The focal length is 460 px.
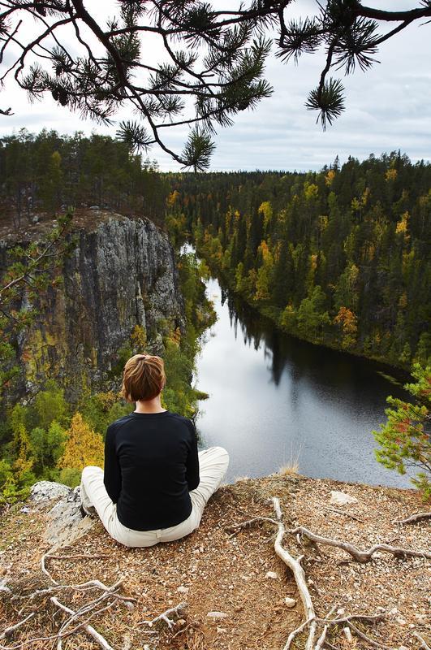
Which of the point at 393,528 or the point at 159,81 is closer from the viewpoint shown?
the point at 159,81

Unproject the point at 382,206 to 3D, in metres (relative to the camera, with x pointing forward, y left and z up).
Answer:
(72.25, -26.32, 18.59)

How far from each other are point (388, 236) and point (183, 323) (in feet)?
99.3

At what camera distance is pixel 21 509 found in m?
5.27

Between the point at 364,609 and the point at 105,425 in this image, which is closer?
the point at 364,609

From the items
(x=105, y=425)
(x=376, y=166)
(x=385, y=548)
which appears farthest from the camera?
(x=376, y=166)

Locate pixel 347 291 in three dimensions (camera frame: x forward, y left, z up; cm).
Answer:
(5309, -1530, 390)

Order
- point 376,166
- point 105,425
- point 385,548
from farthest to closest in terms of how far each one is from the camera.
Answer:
point 376,166, point 105,425, point 385,548

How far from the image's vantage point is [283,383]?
35969 millimetres

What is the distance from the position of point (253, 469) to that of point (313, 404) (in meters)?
10.5

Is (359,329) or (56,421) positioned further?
(359,329)

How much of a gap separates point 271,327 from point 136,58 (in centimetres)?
4992

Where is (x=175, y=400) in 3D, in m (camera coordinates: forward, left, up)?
(27.77, 2.41, -4.54)

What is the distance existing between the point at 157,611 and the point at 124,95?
3.61m

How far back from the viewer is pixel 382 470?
24500 millimetres

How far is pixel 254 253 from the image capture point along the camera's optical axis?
2854 inches

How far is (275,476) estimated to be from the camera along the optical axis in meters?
5.60

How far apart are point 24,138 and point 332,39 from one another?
37368 mm

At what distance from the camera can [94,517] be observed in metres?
4.39

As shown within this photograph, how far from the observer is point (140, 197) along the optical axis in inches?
1646

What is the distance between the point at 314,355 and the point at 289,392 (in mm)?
11327

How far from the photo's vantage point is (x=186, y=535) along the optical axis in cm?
392

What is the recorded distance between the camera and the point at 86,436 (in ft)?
86.5
